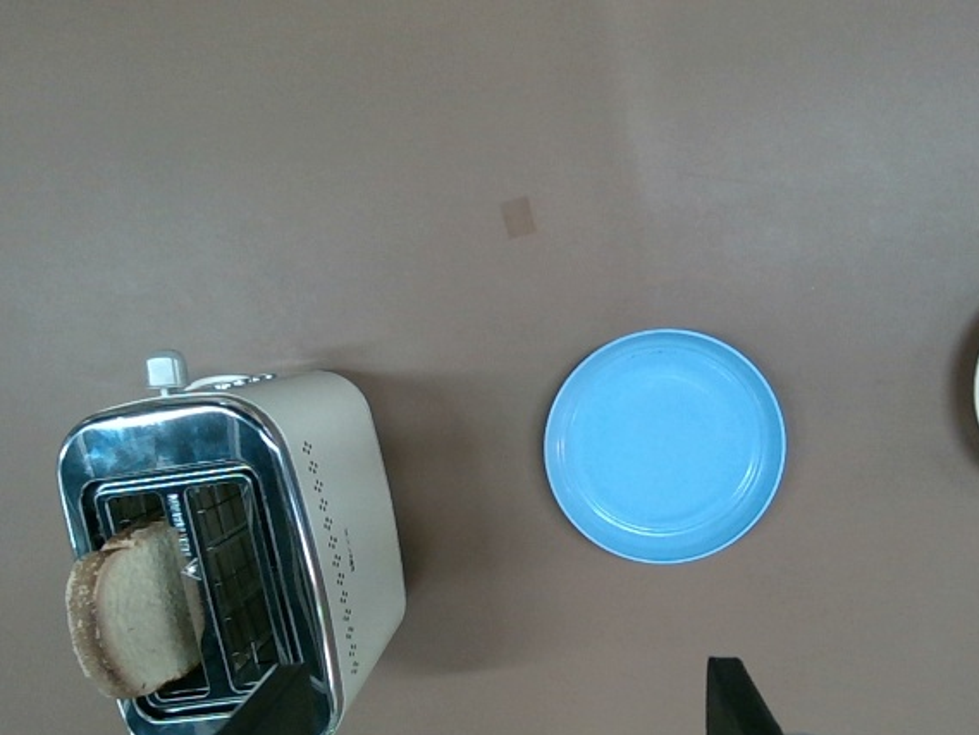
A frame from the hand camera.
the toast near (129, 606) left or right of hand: Left
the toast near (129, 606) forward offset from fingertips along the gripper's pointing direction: 22.7 centimeters
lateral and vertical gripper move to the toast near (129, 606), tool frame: 24.6 centimeters left, then 7.0 centimeters down
